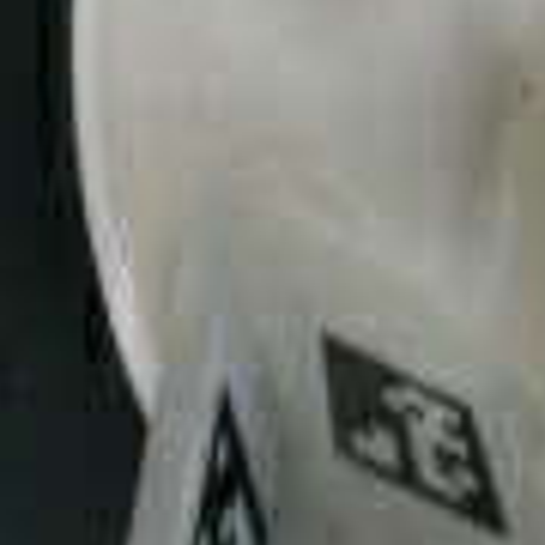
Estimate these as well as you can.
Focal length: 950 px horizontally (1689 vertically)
Relative to the spot at pixel x=505, y=517, the spot at pixel x=124, y=342 is further back by 4.8 cm.
In this image, the depth of the spot at pixel x=487, y=178 is roughly 16.4 cm.
Of the spot at pixel x=384, y=214 and the spot at pixel x=493, y=378, the one in front from the camera's view is the spot at pixel x=493, y=378.
The estimated depth of the spot at pixel x=208, y=154 from the camera is 16.5 cm.
The range from the camera to the spot at pixel x=445, y=81 is 16.3 cm.
